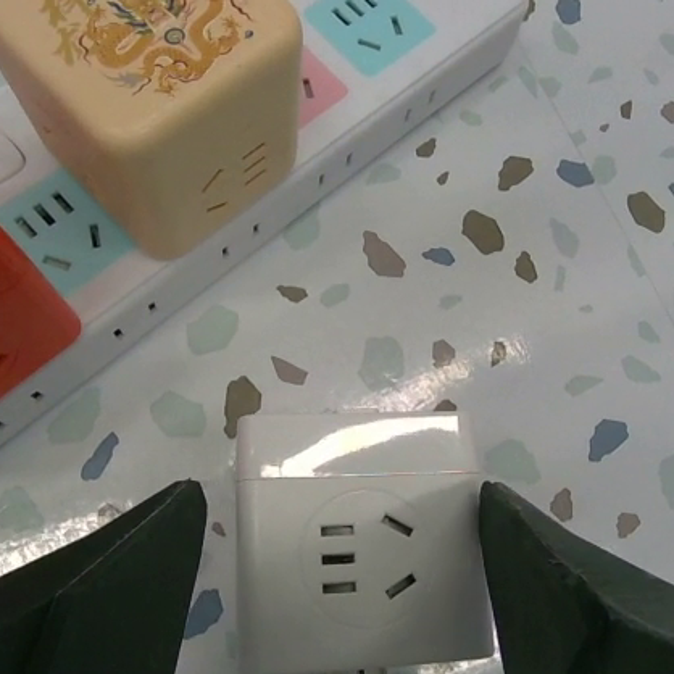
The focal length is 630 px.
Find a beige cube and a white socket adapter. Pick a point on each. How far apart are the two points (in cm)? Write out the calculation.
Beige cube: pixel (165, 100), depth ~ 13.0 cm
White socket adapter: pixel (361, 579), depth ~ 14.2 cm
Offset in the image plane ~ 11.1 cm
Depth offset = 14.2 - 13.0 = 1.2 cm
Total distance = sqrt(offset in the image plane**2 + depth offset**2) = sqrt(11.1**2 + 1.2**2) = 11.2 cm
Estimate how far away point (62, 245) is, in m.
0.180
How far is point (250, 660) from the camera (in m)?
0.138
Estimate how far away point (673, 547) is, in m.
0.219
